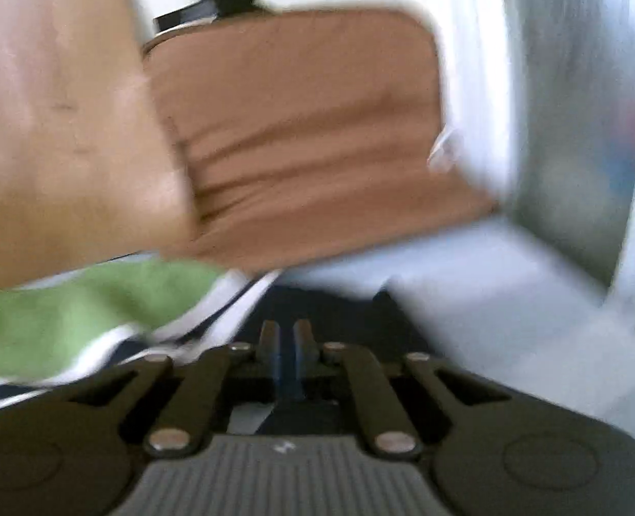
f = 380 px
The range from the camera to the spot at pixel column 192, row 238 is forty-nine centimetres.
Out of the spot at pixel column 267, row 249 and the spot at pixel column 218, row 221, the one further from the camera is the spot at pixel column 218, row 221.
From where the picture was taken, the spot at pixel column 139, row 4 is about thirty-six centimetres away.
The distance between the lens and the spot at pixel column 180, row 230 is fifty centimetres.
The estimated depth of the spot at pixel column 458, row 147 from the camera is fifty-four centimetres.
